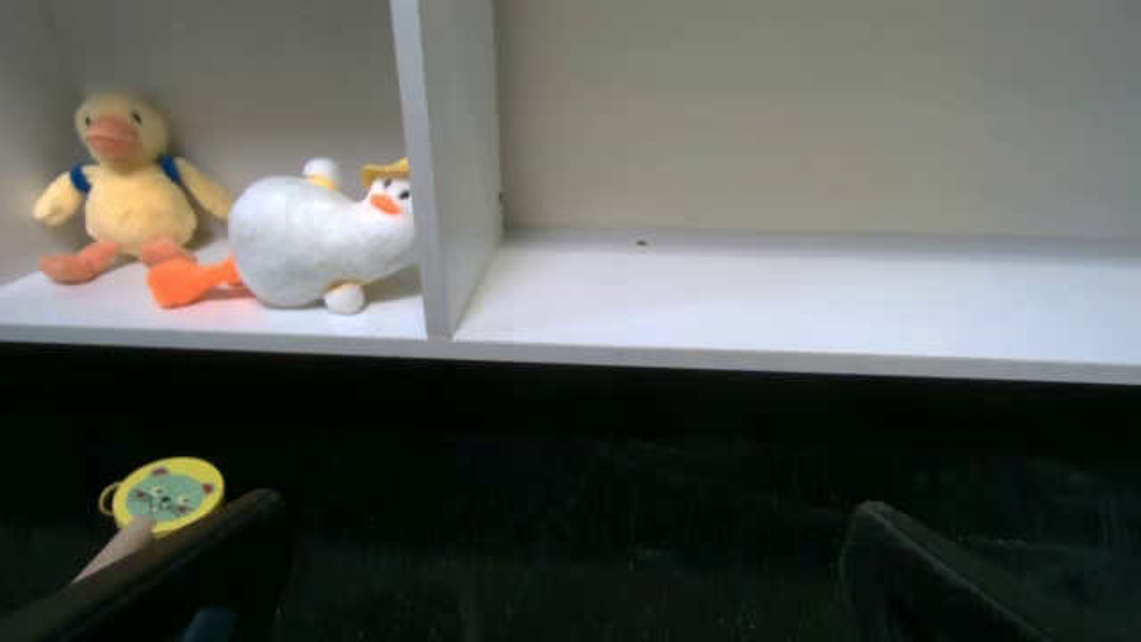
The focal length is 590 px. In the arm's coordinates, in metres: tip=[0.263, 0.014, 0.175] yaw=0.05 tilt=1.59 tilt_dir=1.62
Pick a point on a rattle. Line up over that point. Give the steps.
Rattle: pixel (164, 494)
Spot straight below the gripper: below the picture
Offset right in the picture ≈ -0.221 m
Offset up in the picture ≈ 0.153 m
Picture right, in the arm's axes = (cos(yaw), sin(yaw)) = (cos(0.05), sin(0.05)) = (0.999, 0.050)
Picture up, in the arm's axes = (-sin(yaw), cos(yaw)) = (-0.050, 0.999)
Move = offset right × picture right + offset up × picture up = -0.221 × (0.999, 0.050) + 0.153 × (-0.050, 0.999) = (-0.228, 0.142) m
New position = tip + move = (0.263, 0.014) + (-0.228, 0.142) = (0.035, 0.156) m
Length of the move = √((-0.228)² + 0.142²) = 0.269 m
Lined up to begin with (within 0.02 m)? 0.269 ≥ 0.02, so no
